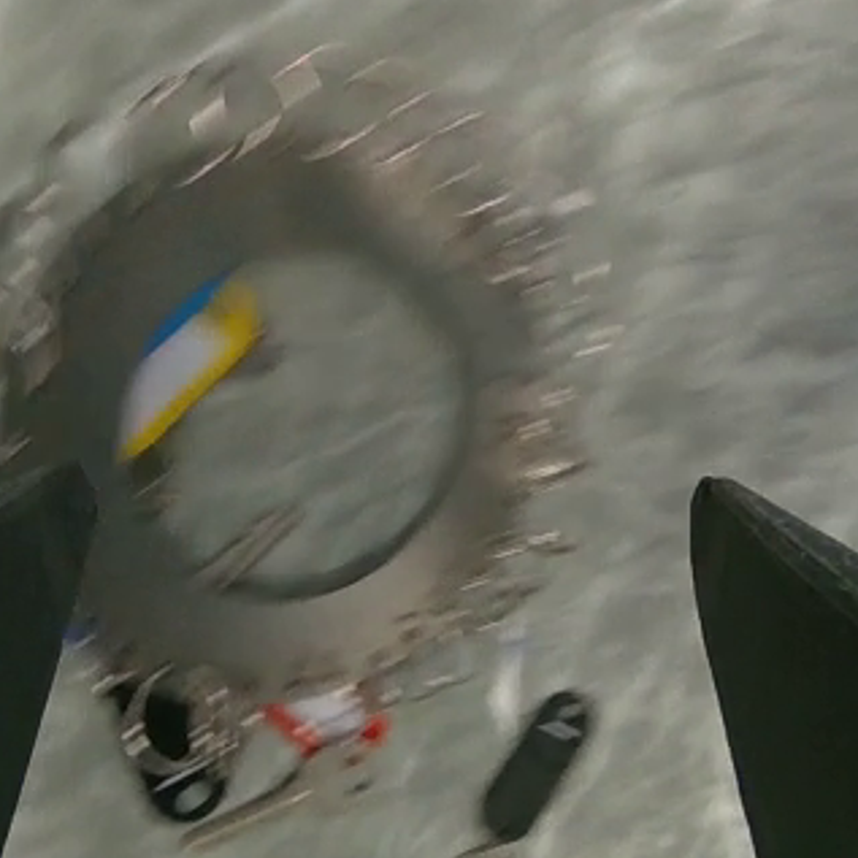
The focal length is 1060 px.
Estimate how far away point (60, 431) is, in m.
0.237
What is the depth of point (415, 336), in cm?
27.0
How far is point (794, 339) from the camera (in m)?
0.325
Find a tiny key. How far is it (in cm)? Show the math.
Position in the image: (523, 788)
Edge pixels: (491, 838), (581, 697)
Size in the image = √((581 − 491)² + (838 − 697)²) = 167 px
Physical size ≈ 4.9 cm
Distance = focal length × physical size ÷ size in the image = 1060 × 4.9 ÷ 167 = 31.1 cm
